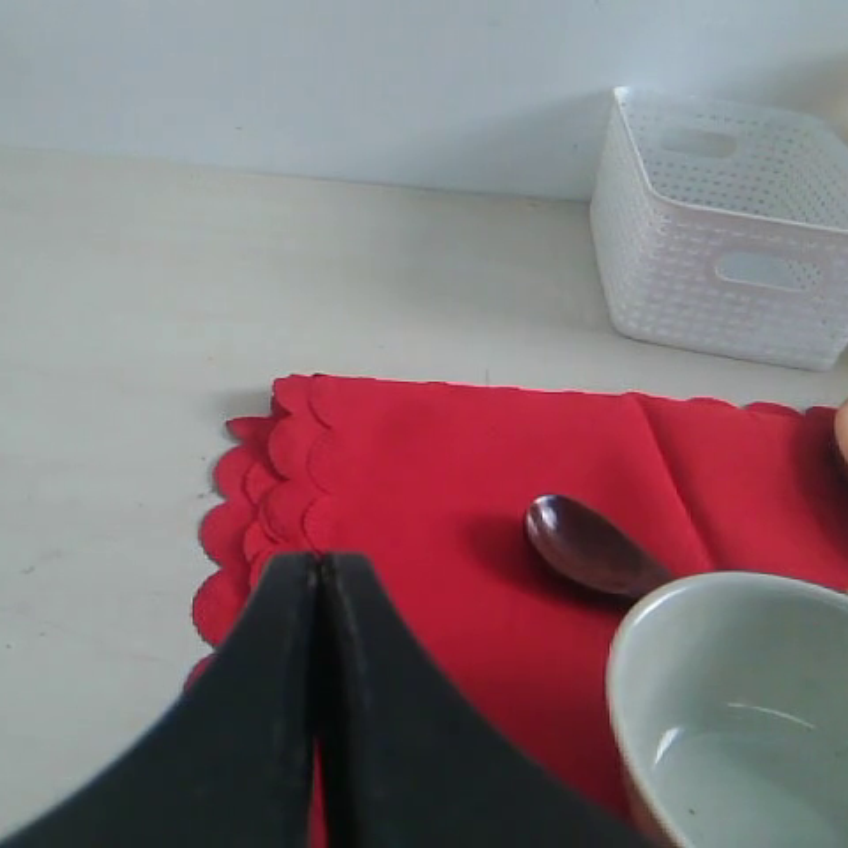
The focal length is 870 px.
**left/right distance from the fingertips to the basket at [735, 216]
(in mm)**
212 mm right

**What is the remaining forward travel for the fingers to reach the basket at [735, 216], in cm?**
about 34.6 cm

